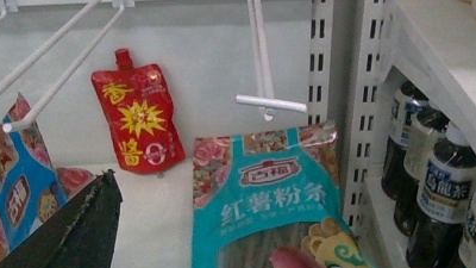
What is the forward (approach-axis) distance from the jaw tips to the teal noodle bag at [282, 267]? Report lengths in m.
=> 0.234 metres.
